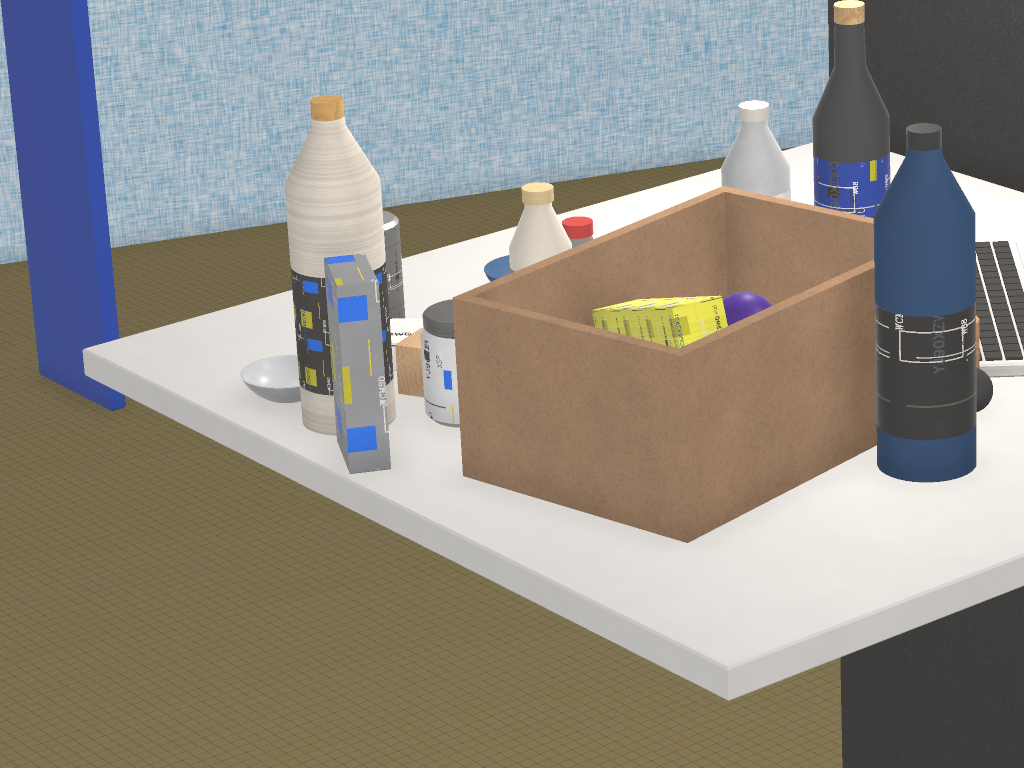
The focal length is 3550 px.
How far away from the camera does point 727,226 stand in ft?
11.077

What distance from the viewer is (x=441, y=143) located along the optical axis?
6.901m

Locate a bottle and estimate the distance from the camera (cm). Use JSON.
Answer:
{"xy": [925, 318], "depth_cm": 306.0}

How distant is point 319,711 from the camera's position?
4839 millimetres

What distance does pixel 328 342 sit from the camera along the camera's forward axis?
325.8cm

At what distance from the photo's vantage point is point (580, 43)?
272.60 inches

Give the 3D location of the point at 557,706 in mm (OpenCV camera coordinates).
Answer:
(62, 438, 4816)

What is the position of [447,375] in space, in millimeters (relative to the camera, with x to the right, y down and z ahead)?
(-59, -8, 3271)

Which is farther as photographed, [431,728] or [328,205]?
[431,728]

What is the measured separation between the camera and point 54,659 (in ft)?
16.530

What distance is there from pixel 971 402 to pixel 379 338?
20.72 inches

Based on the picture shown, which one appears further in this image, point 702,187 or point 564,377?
point 702,187

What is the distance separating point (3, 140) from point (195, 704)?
202.8cm

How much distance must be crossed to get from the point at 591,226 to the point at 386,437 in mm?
364

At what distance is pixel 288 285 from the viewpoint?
6.503 m

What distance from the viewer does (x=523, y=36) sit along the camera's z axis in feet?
22.578

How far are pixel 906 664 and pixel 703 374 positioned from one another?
4.375 feet
